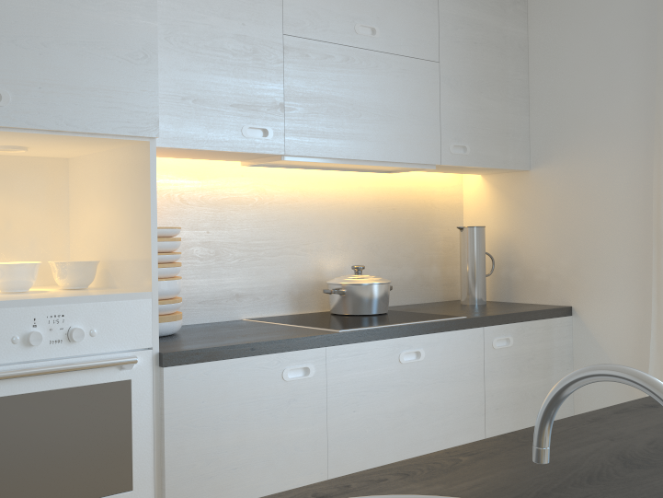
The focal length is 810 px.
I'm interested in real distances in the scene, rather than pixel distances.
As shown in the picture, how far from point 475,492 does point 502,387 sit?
231cm

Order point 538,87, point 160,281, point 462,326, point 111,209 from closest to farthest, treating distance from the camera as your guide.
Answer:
1. point 111,209
2. point 160,281
3. point 462,326
4. point 538,87

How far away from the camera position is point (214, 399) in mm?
2370

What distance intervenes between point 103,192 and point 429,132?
1.39 meters

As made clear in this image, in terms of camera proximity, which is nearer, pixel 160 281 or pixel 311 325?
pixel 160 281

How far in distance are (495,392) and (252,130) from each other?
141 cm

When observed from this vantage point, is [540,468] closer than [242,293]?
Yes

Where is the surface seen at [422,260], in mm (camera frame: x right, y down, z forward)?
(422, 55, 3818)

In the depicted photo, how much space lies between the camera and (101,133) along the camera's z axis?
2141 millimetres

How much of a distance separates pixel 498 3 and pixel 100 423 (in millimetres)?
2483

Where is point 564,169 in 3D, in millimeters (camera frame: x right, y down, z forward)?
(1009, -344, 3583)

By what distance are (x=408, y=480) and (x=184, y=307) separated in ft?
6.62

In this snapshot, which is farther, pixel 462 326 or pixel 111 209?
pixel 462 326

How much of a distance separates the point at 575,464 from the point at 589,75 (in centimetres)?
266

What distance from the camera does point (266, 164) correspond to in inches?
120

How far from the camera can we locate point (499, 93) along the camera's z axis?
357 cm

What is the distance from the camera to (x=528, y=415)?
3364mm

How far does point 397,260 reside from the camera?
3.71 m

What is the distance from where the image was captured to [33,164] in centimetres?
259

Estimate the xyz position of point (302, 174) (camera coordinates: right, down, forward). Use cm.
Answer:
(-12, -31, 334)

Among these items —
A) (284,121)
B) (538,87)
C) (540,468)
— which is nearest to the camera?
(540,468)

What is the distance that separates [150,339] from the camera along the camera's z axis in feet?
7.39

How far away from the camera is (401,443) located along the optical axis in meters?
2.88
